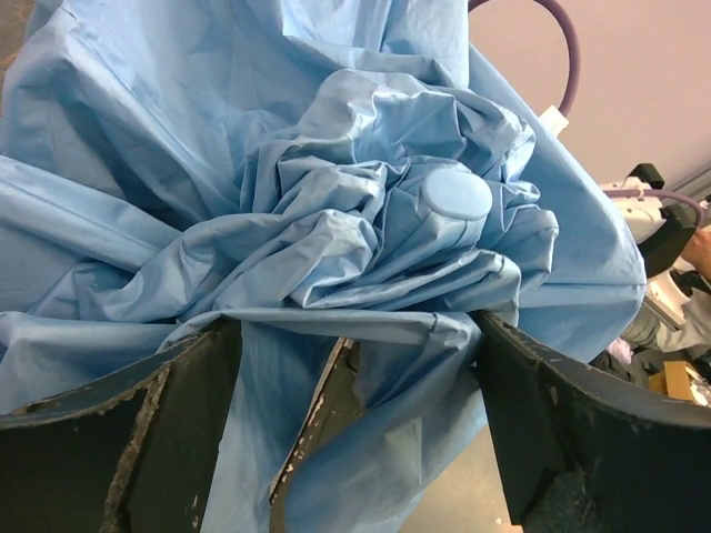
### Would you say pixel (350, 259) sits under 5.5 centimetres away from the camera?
no

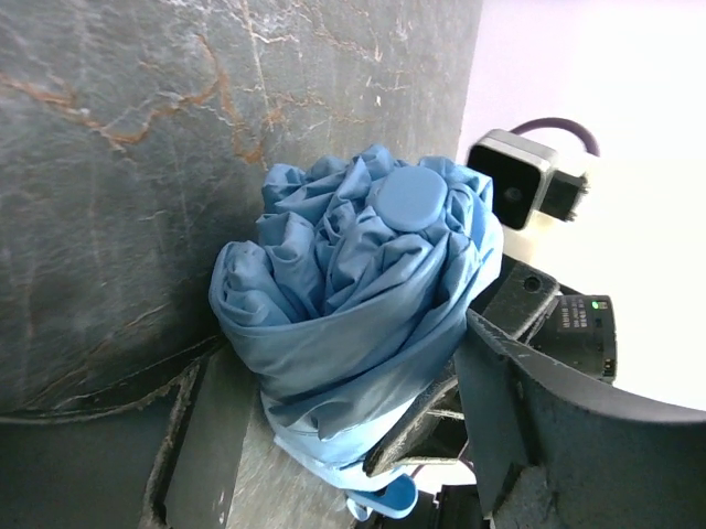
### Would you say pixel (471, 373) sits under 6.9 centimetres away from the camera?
no

